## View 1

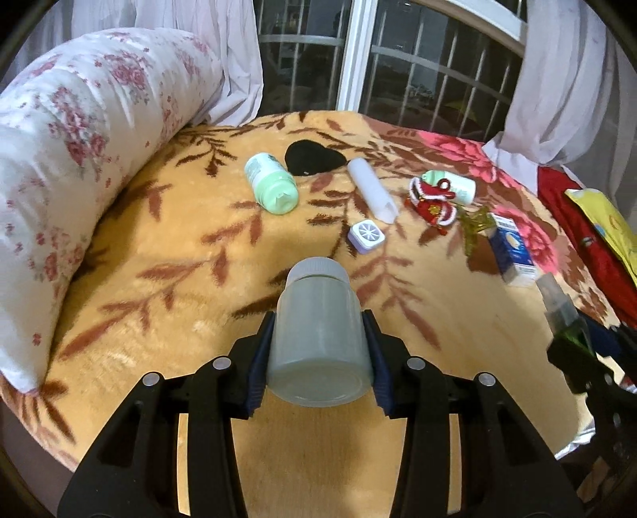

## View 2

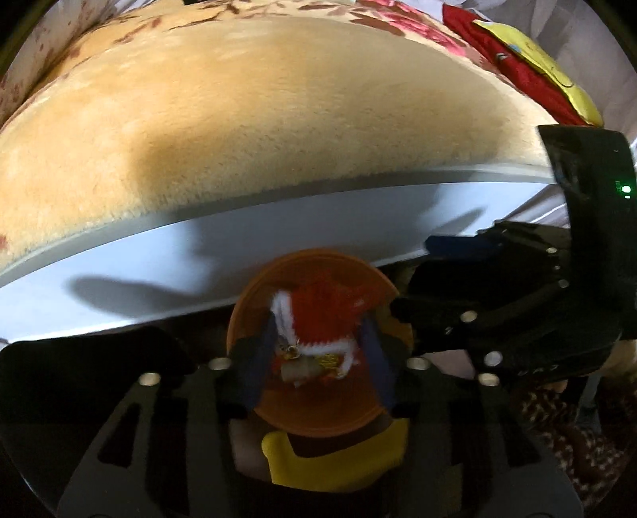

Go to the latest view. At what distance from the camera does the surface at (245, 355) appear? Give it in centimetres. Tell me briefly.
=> Somewhere near 8.7 cm.
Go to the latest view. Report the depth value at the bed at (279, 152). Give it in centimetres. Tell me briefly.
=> 10.4 cm from the camera.
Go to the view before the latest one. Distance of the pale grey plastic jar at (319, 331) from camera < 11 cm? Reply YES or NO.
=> YES
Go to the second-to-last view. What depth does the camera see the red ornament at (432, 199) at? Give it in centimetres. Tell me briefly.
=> Its depth is about 28.7 cm.
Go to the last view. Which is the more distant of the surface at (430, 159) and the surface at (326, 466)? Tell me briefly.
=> I'd go with the surface at (326, 466).
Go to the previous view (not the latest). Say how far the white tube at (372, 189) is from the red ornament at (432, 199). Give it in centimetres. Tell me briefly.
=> Looks like 8.1 cm.
